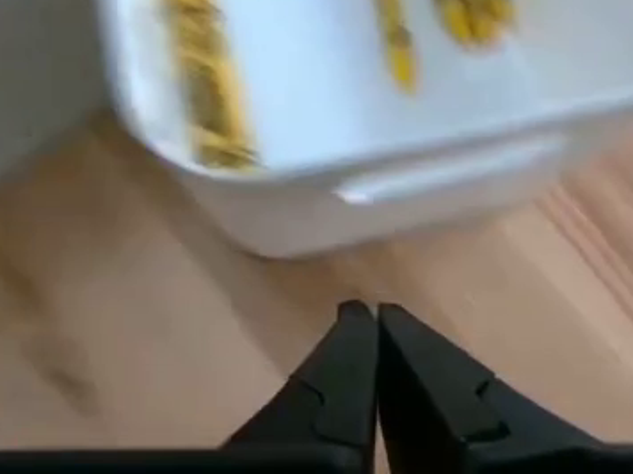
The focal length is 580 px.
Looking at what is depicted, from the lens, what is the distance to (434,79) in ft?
0.699

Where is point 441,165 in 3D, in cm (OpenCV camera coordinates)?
(3.0, -1.7, 13.4)

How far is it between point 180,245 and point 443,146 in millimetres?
103

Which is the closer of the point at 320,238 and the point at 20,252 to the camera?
the point at 320,238

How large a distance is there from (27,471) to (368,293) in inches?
6.24

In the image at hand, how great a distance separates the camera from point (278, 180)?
0.113 m

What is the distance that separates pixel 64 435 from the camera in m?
0.174

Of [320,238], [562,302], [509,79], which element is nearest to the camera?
[320,238]

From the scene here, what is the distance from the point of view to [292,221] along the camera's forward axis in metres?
0.144

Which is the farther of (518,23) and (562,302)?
(518,23)

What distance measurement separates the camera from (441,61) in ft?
0.707

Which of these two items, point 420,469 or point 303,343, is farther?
point 303,343

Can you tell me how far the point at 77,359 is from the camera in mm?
181

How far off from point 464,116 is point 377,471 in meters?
0.124

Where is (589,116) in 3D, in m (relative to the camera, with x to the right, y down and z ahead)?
(0.063, -0.028, 0.130)

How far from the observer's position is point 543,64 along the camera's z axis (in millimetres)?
206

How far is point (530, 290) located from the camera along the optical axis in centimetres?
19.0

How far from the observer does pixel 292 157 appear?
0.665ft

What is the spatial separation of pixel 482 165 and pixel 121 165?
12.6 centimetres

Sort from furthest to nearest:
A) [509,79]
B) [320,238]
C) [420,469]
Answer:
[509,79] > [320,238] > [420,469]

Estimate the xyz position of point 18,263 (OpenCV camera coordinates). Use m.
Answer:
(-0.098, 0.009, 0.190)

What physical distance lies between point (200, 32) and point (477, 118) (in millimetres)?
106

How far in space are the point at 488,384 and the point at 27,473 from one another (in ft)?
0.177
